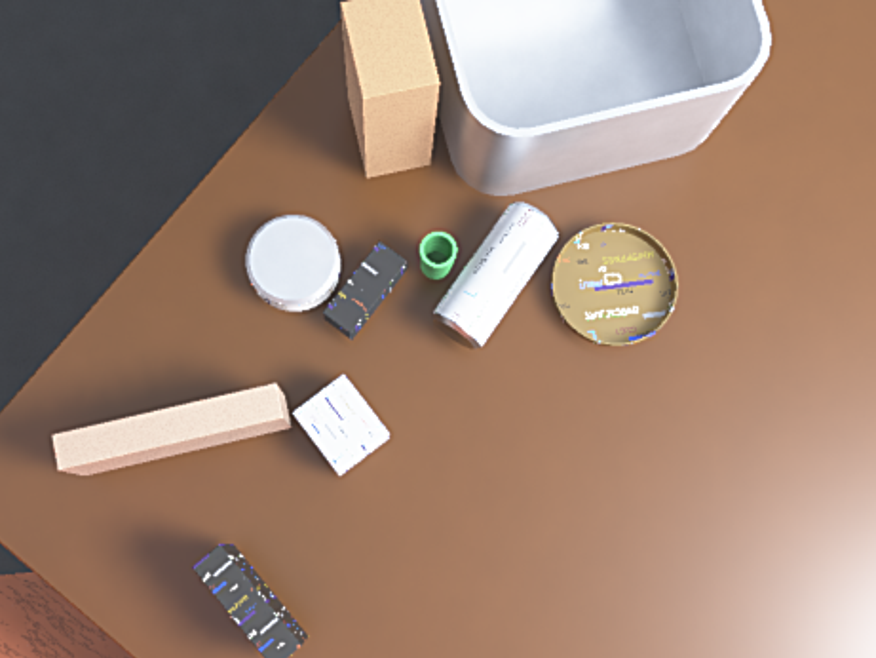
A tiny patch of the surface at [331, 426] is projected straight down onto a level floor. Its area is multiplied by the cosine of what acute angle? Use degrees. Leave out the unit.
0
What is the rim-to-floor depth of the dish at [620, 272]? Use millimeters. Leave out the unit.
14
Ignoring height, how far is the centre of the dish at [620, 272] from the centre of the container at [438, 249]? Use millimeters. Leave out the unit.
166
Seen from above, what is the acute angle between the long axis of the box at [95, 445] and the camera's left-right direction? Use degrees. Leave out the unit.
14
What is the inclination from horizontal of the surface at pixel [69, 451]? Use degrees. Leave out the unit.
0
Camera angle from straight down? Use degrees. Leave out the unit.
11
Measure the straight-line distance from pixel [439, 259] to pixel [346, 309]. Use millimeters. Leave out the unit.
104
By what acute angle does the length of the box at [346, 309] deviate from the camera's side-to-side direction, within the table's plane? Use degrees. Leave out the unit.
53
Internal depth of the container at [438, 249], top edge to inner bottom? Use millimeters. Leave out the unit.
47
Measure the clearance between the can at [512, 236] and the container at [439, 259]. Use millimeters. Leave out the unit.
11
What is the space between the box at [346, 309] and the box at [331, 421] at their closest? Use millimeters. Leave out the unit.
39
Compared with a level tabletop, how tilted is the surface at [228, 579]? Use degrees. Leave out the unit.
1
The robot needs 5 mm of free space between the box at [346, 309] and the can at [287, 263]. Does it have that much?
Yes
